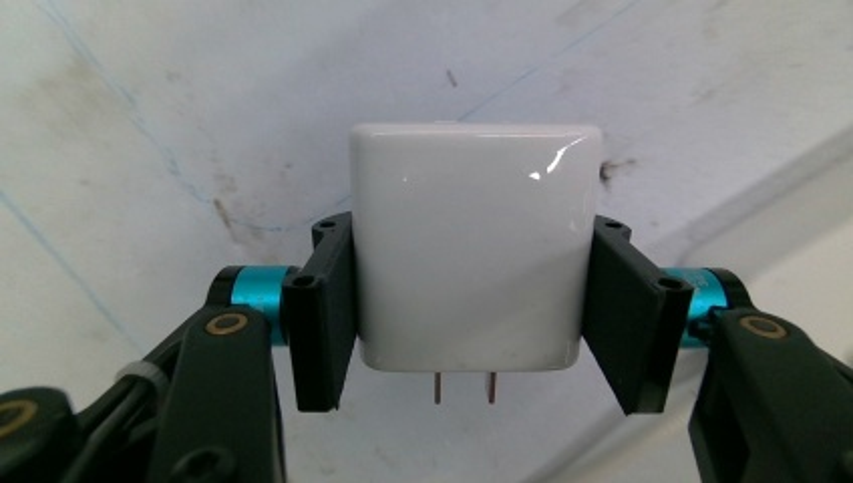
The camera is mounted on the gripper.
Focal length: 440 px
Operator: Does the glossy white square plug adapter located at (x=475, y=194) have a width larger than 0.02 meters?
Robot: yes
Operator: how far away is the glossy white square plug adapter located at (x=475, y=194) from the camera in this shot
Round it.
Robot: About 0.09 meters.
